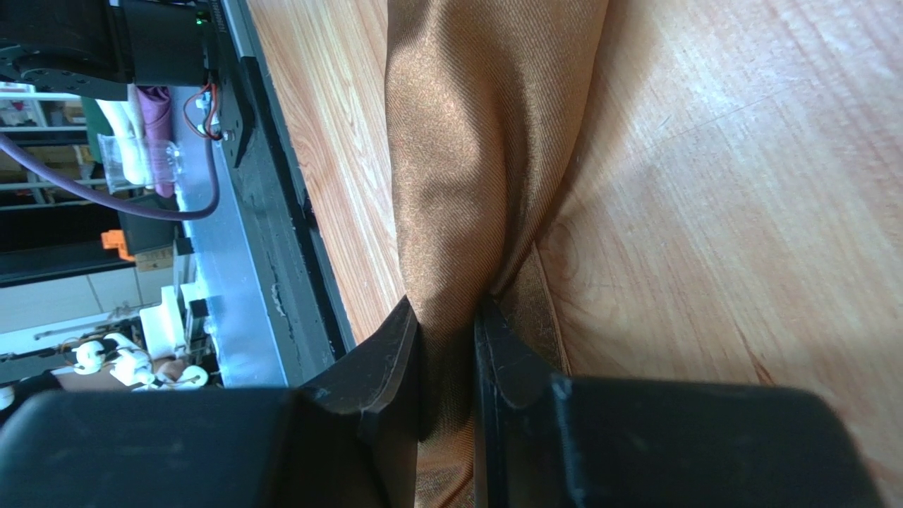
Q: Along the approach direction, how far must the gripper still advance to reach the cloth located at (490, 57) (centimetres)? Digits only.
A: 2.4
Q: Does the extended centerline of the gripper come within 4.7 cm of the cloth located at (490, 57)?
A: No.
